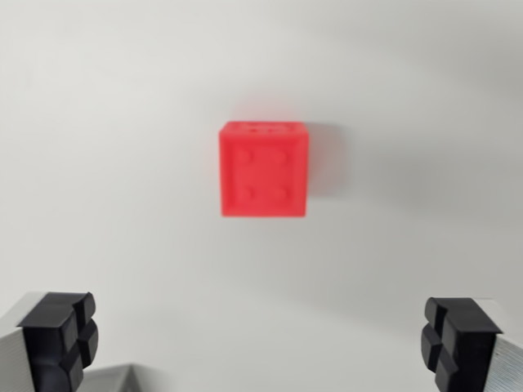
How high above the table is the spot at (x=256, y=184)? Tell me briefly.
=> Its height is 0.051 m.
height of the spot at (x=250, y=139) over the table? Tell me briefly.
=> It's 0.051 m up.
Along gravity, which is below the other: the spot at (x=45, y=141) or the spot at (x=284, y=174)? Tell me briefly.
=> The spot at (x=45, y=141) is lower.
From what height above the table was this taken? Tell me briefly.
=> The camera is at 0.298 m.
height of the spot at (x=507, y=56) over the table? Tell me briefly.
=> It's 0.000 m up.
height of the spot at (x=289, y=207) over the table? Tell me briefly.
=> It's 0.051 m up.
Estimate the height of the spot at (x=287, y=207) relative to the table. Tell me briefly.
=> It's 0.051 m up.
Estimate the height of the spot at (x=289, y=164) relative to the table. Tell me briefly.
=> Its height is 0.050 m.
